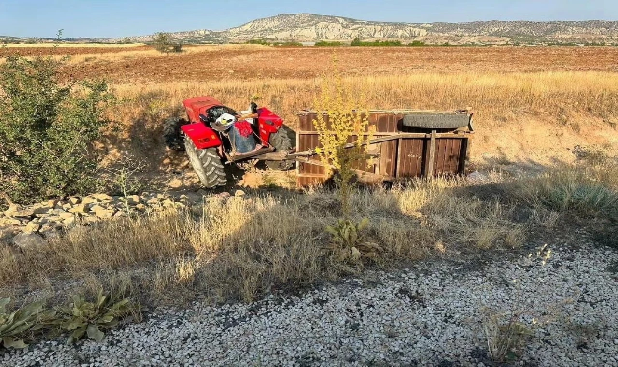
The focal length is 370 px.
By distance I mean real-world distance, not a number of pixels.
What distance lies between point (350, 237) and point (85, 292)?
104 inches

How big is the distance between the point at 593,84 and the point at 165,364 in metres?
17.2

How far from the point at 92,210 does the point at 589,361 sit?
19.6 ft

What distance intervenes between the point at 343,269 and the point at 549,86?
14.1 metres

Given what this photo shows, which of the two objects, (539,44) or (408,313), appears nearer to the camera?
(408,313)

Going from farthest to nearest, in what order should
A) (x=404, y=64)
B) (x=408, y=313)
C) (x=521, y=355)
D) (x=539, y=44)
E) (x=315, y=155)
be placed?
1. (x=539, y=44)
2. (x=404, y=64)
3. (x=315, y=155)
4. (x=408, y=313)
5. (x=521, y=355)

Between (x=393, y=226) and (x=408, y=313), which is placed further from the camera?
(x=393, y=226)

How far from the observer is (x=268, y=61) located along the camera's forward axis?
31375 millimetres

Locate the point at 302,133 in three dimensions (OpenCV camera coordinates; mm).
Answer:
(-134, -1118, 8148)

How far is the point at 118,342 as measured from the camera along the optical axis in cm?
285

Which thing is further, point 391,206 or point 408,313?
point 391,206

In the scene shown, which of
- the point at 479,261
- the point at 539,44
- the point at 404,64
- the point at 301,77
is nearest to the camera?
the point at 479,261

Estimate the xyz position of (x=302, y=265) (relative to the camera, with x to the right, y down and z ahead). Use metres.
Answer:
(-0.07, 0.84, 3.77)

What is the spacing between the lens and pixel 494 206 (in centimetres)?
537

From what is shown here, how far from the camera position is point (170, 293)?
3.43 meters

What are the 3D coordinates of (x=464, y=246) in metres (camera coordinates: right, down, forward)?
(1.85, 0.74, 4.36)

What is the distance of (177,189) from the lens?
28.8 feet

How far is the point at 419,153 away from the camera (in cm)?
797

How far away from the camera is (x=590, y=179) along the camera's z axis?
6.35 m

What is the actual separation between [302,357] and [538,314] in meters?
2.04

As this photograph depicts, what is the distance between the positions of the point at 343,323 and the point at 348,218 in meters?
1.53

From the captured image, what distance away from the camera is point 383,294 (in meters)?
3.43

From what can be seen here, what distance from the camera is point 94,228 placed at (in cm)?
459
